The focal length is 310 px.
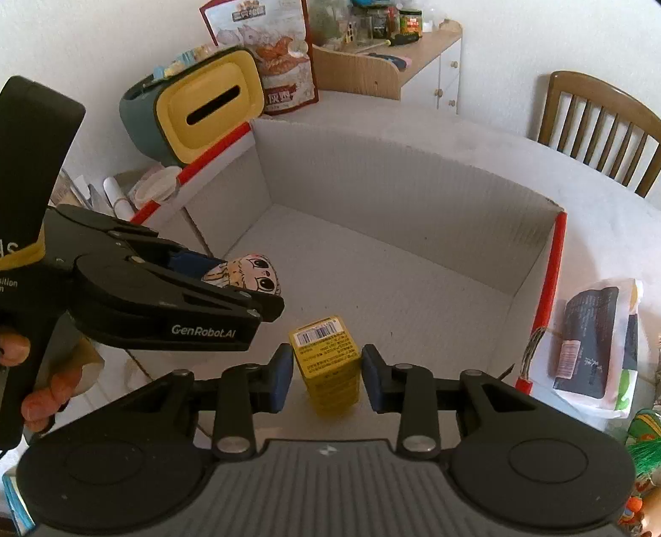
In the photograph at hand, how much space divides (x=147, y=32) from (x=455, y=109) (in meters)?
0.929

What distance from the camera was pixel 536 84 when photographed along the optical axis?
2.372ft

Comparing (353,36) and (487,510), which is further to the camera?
(353,36)

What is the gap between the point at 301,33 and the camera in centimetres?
38.9

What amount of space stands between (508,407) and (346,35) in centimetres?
82.2

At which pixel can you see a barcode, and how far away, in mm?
(319, 332), 125 mm

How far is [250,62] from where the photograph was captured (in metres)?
0.384

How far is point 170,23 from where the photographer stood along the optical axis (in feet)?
1.223

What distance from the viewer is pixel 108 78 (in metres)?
0.341

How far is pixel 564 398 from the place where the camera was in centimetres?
18.0

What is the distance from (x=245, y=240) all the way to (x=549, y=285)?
0.912ft

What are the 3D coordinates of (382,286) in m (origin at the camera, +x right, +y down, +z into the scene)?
(0.045, 0.016, 0.271)

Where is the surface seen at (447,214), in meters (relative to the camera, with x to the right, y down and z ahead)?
(0.090, -0.042, 0.231)

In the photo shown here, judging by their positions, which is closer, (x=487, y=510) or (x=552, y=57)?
(x=487, y=510)

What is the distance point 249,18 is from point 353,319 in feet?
1.505

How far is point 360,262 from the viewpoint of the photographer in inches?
11.36

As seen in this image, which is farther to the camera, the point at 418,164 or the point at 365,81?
the point at 365,81

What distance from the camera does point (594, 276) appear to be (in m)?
0.245
